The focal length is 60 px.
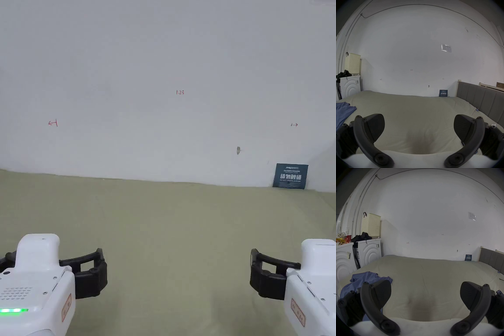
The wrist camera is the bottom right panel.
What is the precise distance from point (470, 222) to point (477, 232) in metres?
0.257

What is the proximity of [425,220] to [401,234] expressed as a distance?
1.736 ft

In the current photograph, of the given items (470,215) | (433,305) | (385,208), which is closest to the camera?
(433,305)

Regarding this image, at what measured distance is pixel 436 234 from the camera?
1064mm

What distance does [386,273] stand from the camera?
0.561 metres

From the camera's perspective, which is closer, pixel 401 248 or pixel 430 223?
pixel 430 223

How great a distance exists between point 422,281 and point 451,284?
25.5 cm

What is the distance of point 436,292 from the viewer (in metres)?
0.372

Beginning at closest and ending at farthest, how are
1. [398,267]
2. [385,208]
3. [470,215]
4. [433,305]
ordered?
1. [433,305]
2. [398,267]
3. [470,215]
4. [385,208]

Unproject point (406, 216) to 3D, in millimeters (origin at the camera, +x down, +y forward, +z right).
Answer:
(-680, 1076, -268)

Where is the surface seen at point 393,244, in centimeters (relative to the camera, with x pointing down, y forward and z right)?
(-15.4, 123.6, -55.9)

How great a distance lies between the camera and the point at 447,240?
105.4 cm

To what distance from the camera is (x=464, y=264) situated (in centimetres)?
81.6

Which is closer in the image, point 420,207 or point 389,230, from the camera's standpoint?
point 420,207

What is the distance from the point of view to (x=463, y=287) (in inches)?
2.61

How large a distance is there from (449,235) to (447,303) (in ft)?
3.481

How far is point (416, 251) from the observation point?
1189mm

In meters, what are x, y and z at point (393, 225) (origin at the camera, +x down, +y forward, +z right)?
(-0.538, 1.154, -0.567)

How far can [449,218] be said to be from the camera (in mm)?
962

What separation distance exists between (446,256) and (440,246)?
0.226m

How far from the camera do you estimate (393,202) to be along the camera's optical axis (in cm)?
103.7

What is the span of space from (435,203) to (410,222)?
24.70 inches

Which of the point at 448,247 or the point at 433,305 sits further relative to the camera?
the point at 448,247
